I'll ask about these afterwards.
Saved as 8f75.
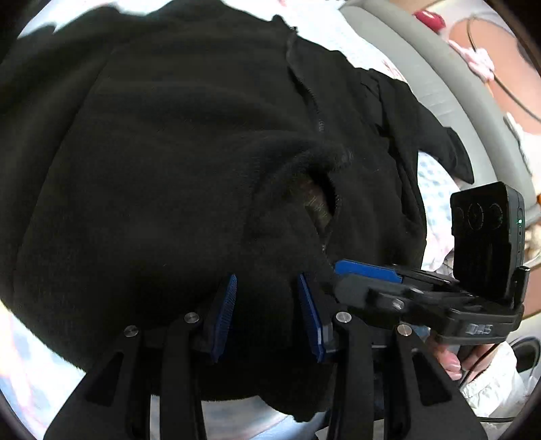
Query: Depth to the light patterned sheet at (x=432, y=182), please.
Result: 35.3 cm
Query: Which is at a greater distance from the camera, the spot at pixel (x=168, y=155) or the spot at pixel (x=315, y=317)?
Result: The spot at pixel (x=168, y=155)
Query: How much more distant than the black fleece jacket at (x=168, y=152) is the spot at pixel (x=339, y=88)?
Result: 17.5 cm
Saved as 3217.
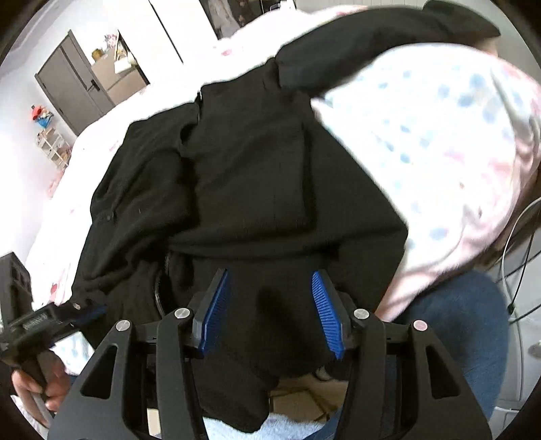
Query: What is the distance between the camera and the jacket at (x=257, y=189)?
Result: 17.4 cm
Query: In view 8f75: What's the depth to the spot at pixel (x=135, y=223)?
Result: 10.5 cm
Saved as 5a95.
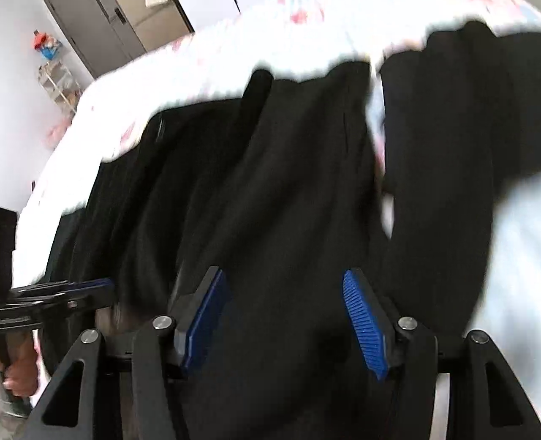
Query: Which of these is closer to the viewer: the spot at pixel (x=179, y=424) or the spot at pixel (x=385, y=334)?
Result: The spot at pixel (x=179, y=424)
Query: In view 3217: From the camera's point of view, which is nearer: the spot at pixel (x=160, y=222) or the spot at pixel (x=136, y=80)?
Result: The spot at pixel (x=160, y=222)
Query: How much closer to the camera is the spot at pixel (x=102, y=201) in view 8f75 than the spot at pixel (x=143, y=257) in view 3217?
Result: 7.9 cm
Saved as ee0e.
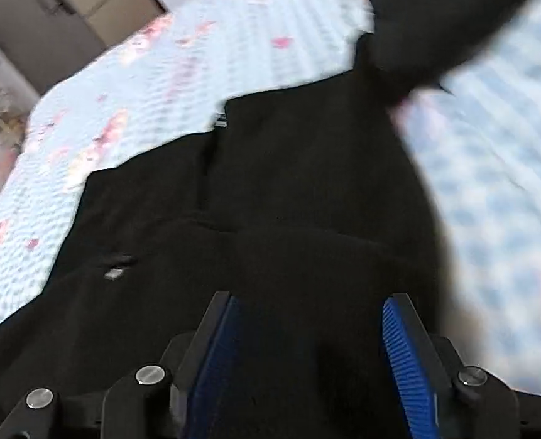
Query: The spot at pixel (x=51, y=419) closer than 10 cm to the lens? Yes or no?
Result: Yes
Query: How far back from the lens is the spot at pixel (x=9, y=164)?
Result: 253.6 cm
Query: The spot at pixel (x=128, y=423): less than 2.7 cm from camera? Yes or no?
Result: No
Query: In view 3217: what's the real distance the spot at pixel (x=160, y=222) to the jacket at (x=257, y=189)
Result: 9.5 cm
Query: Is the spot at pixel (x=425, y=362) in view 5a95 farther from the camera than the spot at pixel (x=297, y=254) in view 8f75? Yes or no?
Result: No
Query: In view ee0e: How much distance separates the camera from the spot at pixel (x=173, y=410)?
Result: 7.5 cm
